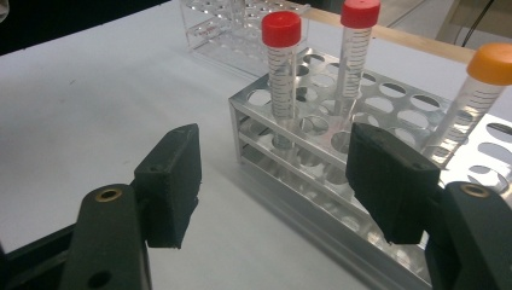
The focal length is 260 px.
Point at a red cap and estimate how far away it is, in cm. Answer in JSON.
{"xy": [281, 27], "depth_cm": 13.1}
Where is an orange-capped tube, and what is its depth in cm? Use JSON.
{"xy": [489, 67], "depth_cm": 11.9}
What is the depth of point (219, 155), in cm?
25.2
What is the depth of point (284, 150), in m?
0.193
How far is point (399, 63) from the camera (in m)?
0.360
